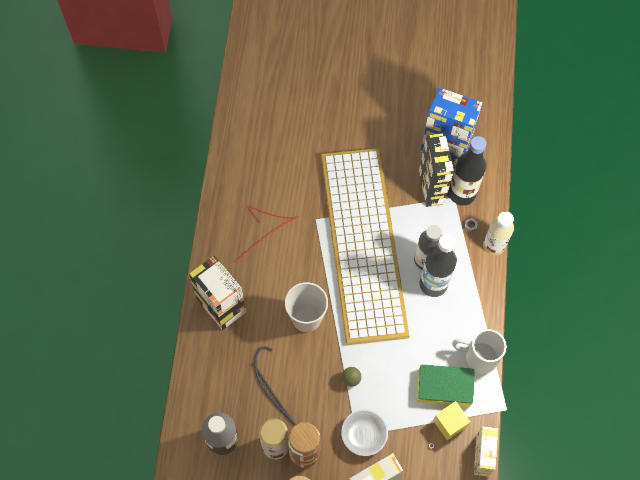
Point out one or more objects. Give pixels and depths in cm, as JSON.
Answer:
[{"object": "jar", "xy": [304, 444], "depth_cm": 184.7}, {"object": "cube", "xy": [451, 420], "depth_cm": 196.5}]

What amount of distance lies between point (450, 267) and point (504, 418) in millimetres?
1125

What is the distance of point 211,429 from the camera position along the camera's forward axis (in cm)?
185.6

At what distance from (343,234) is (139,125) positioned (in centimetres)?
138.3

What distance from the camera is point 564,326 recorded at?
10.068 ft

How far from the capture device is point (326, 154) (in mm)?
2220

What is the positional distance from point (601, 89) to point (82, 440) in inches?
78.69

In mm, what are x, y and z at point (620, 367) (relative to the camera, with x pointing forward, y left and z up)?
(3022, -893, -379)

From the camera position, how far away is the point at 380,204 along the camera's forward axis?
2172 mm

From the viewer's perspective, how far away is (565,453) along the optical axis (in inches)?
115.09

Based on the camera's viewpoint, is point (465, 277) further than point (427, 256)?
Yes

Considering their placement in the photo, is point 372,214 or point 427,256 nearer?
point 427,256

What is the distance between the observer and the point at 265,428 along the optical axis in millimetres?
1872

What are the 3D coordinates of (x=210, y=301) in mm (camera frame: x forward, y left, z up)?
(1961, 211, -119)

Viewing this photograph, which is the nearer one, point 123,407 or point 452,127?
point 452,127

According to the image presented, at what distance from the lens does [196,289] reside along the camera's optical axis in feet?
6.63

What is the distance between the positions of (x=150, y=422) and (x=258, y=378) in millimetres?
1012

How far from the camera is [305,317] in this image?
2091mm
